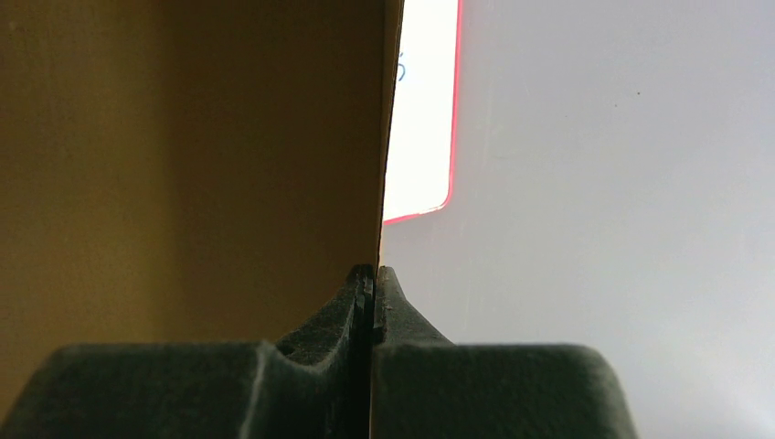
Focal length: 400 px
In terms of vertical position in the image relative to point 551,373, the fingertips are further up.
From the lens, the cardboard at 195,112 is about 18.4 cm away.
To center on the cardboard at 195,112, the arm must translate left.
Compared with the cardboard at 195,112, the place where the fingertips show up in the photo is lower.
